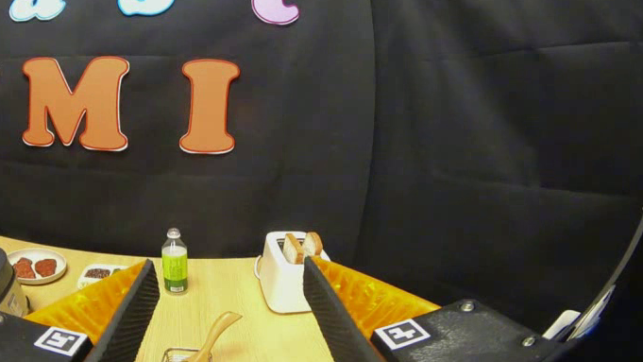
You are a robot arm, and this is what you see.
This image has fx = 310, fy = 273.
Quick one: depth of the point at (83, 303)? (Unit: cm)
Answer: 8.4 centimeters
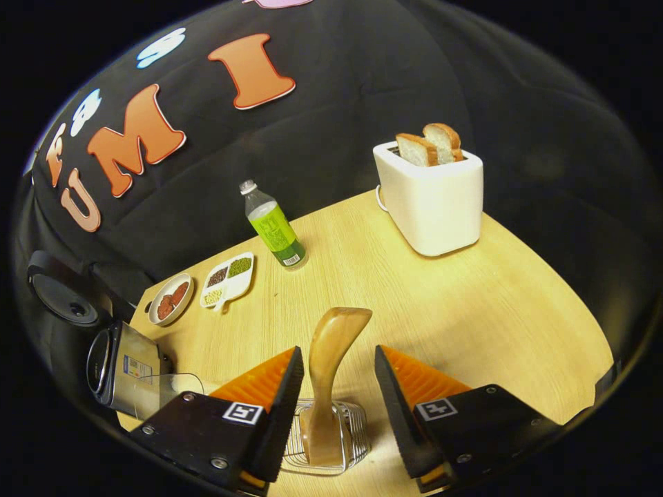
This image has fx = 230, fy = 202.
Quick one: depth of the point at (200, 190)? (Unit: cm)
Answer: 55.6 centimeters
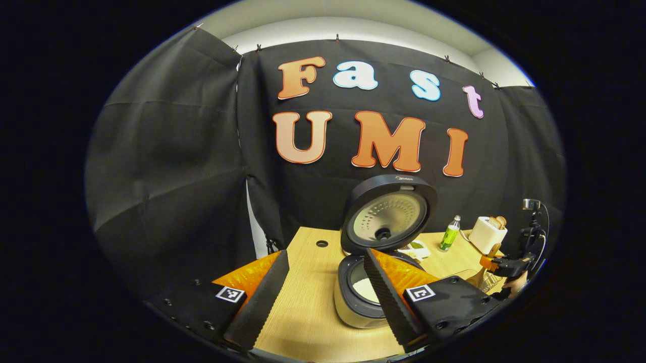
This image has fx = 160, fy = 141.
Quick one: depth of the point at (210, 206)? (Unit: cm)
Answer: 61.5 centimeters
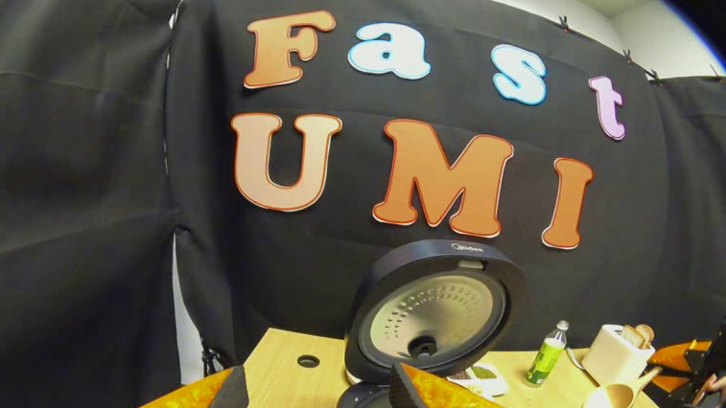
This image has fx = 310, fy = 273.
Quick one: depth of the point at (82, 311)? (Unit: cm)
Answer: 43.5 centimeters
